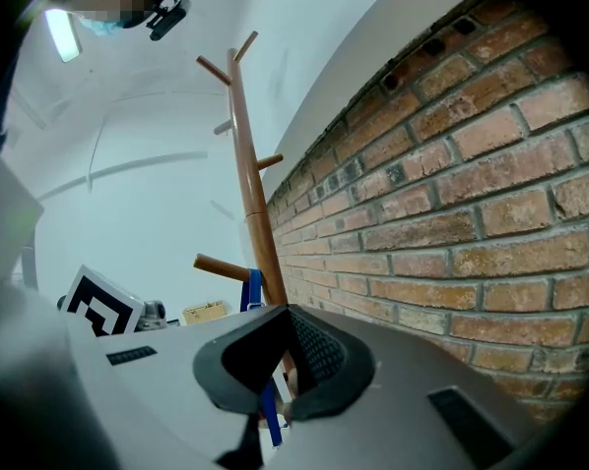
Question: what is distance of pixel (324, 222) to the camera
In cm, please.
Answer: ~47.1 cm

Question: what is distance of pixel (346, 277) to the camera
In cm, please.
Answer: ~41.7 cm

Question: what is distance of pixel (200, 144) to the camera
In cm, please.
Answer: ~110.4 cm

Question: what is distance of pixel (348, 166) to the camera
In cm, please.
Answer: ~34.2 cm

Question: what is distance of pixel (169, 205) to the camera
In cm, please.
Answer: ~94.9 cm

